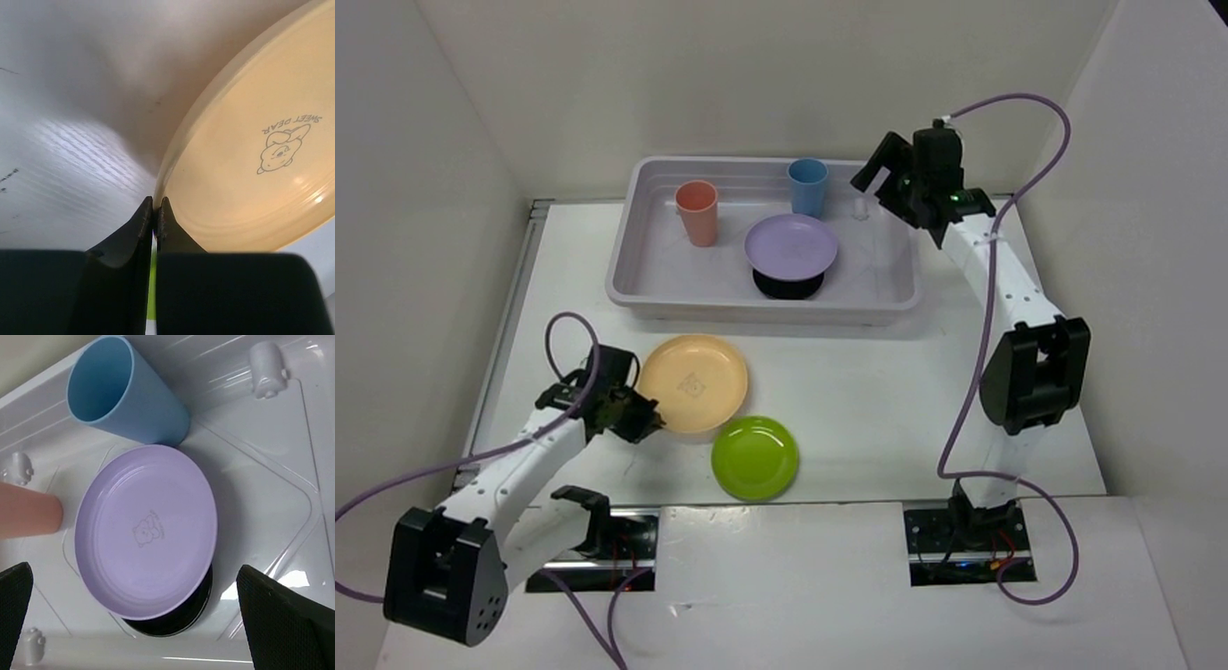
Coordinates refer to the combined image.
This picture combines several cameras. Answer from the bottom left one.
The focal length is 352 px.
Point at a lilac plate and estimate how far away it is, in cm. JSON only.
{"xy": [147, 529], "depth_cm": 43.0}
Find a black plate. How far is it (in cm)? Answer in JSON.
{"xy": [180, 614], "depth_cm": 39.0}
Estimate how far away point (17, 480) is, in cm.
58.8
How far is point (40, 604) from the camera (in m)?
0.55
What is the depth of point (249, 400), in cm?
37.5
